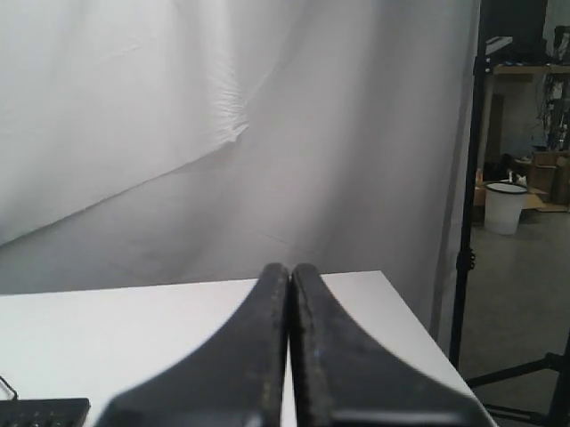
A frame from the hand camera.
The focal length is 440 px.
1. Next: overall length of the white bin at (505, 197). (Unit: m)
approximately 0.397m
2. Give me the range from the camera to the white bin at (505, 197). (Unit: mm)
approximately 3161mm
